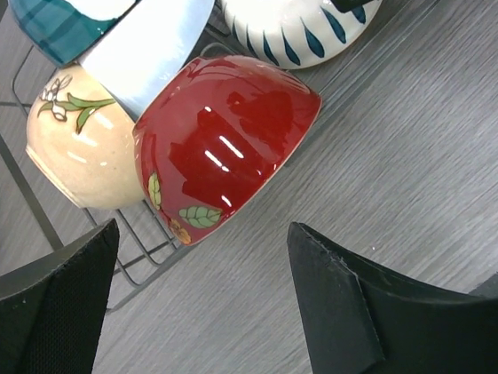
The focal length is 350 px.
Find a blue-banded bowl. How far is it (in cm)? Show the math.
Pixel: (280, 12)
Edges: (225, 19), (371, 19)
Size in pixels = 371 − 225 = 146 px
True size ≈ 9.0 cm
Distance = focal length × true size / size in pixels = 350 × 9.0 / 146 = 21.6 cm
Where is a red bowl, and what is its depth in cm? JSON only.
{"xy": [218, 132], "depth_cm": 14.8}
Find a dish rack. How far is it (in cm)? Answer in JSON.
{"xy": [217, 42], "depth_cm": 29.9}
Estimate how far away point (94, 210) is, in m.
0.39
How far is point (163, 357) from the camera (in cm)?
34.9
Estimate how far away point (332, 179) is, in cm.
26.1
